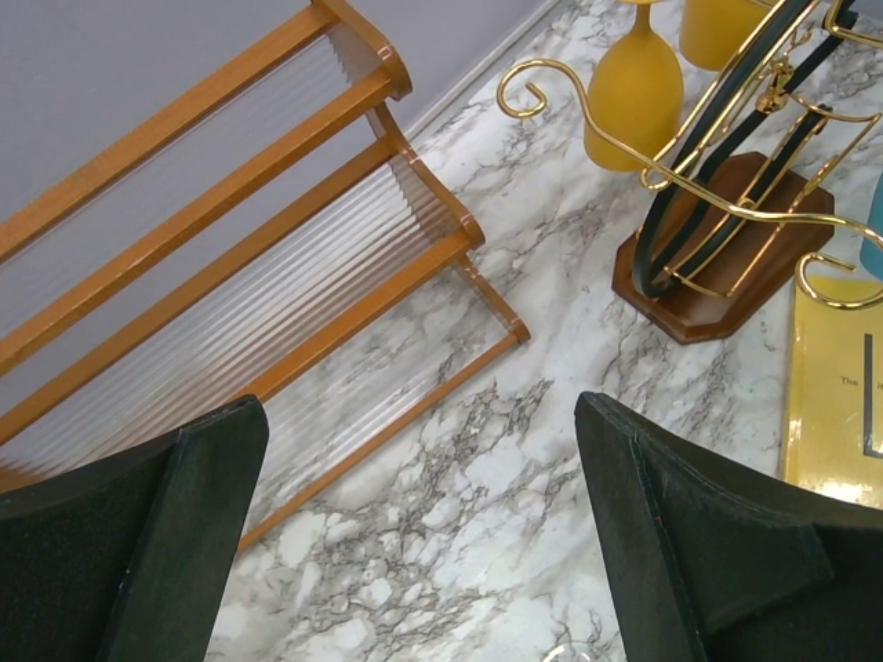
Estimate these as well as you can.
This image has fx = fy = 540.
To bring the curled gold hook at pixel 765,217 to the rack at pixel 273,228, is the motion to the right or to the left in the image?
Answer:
left
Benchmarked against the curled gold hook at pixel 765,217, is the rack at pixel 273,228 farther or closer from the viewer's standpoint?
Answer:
farther
